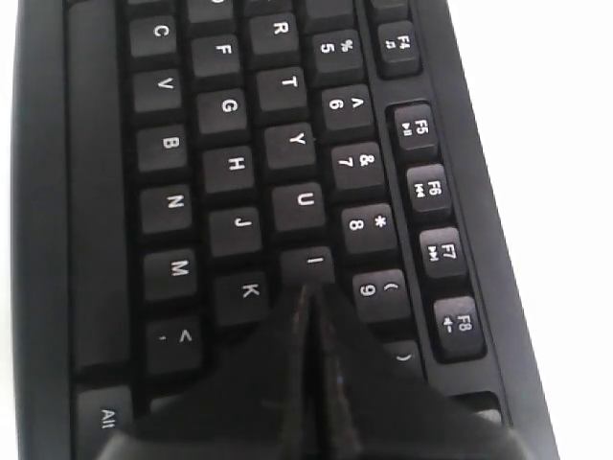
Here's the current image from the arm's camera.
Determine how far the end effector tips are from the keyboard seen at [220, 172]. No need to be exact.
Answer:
About 2 inches.
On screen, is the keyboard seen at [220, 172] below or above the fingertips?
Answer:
Above.
